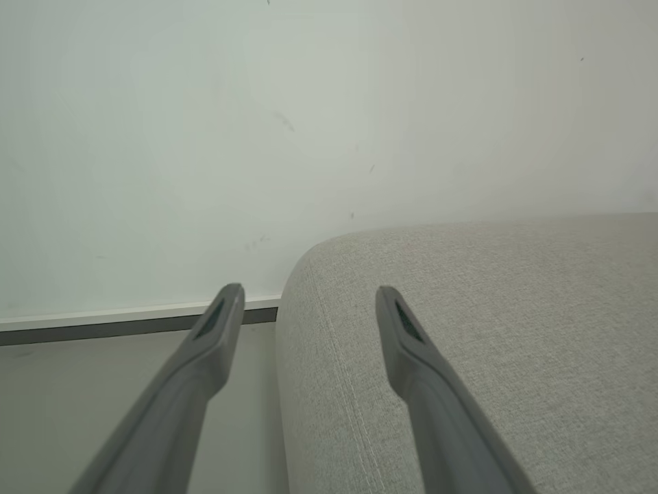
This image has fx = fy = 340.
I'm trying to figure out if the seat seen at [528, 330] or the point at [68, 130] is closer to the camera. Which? The seat seen at [528, 330].
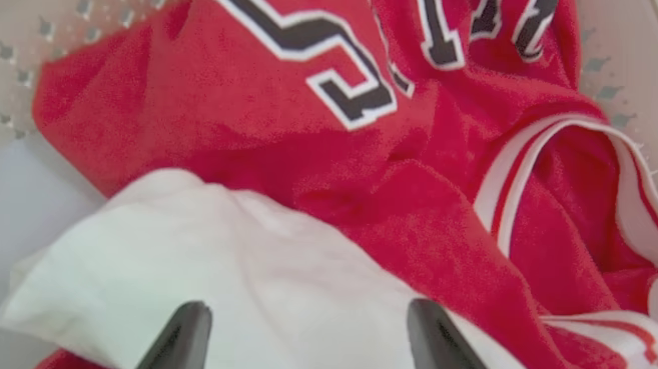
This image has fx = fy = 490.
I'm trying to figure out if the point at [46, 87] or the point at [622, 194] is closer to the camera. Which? The point at [46, 87].
